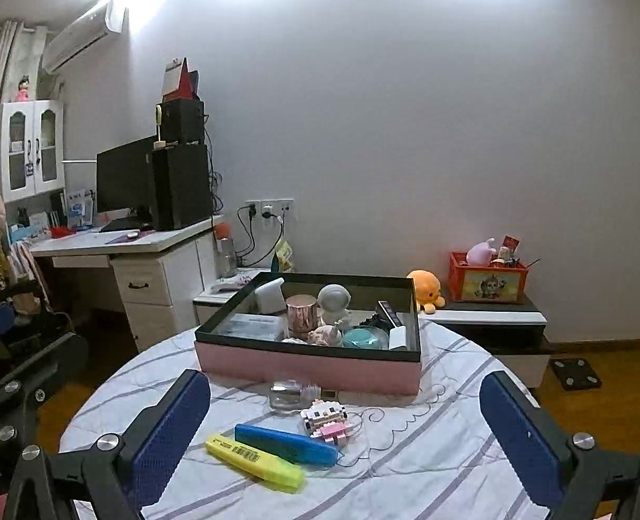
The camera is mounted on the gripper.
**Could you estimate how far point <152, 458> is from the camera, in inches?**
2.5 in.

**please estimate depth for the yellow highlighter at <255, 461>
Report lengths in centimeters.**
23.9 cm.

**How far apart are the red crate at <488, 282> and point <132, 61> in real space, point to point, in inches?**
89.8 in.

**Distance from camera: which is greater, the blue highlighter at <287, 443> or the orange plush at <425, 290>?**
The orange plush.

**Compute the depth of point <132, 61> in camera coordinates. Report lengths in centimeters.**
145.0 cm.

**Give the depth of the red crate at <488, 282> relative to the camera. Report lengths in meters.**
1.184 m.

